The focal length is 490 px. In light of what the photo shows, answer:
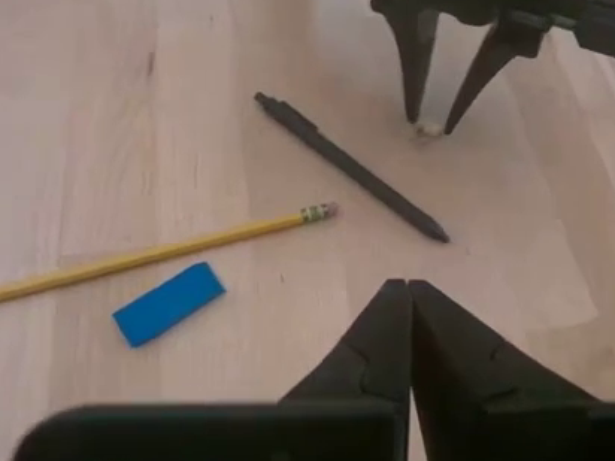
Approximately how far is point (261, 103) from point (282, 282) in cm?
11.4

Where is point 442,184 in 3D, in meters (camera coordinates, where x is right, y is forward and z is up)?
(0.083, 0.289, 0.028)

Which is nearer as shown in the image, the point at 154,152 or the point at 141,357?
the point at 141,357

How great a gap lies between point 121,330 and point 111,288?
2.5 cm

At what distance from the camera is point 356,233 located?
0.891ft

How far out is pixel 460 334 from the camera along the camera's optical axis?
7.3 cm

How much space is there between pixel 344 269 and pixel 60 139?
173 mm

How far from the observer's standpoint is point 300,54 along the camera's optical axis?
12.72 inches

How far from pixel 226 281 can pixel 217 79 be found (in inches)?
5.19

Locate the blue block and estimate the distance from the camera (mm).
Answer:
[169,303], 245 mm

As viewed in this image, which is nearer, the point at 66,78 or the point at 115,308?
the point at 115,308

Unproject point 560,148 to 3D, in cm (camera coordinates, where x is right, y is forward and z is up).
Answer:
(17.0, 30.6, 5.5)

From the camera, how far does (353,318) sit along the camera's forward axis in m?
0.25

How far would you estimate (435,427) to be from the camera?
84mm

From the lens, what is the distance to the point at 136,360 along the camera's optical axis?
239 mm

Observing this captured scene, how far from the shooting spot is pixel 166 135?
291 millimetres

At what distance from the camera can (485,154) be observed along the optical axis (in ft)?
0.98
